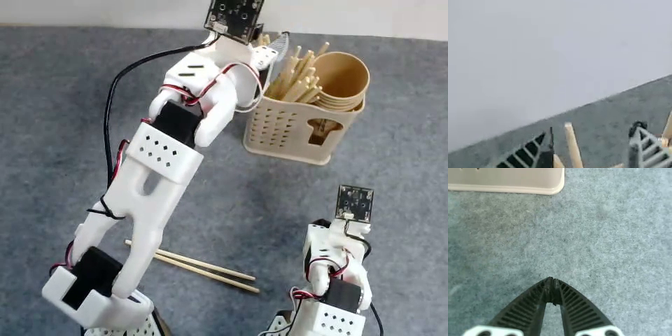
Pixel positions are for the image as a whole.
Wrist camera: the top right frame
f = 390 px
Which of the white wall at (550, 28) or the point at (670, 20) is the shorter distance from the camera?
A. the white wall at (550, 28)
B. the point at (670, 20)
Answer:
A
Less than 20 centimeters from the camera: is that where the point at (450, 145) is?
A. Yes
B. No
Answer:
B
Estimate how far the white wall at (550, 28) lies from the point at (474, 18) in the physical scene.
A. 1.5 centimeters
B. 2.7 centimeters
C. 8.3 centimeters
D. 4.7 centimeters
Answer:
C
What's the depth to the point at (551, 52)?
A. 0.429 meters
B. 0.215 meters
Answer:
A
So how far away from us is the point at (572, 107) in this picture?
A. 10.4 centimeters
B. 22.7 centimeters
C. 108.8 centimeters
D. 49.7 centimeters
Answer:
D
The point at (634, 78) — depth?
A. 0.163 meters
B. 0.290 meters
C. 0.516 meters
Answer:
C
